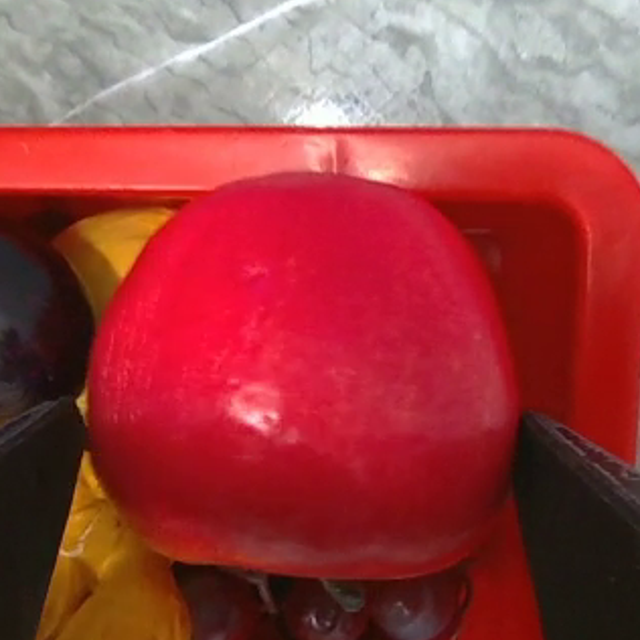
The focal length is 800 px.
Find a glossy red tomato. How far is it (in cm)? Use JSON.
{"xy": [302, 387], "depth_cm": 11.5}
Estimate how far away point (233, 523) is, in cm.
12.0
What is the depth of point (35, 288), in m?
0.152
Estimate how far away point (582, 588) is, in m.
0.108
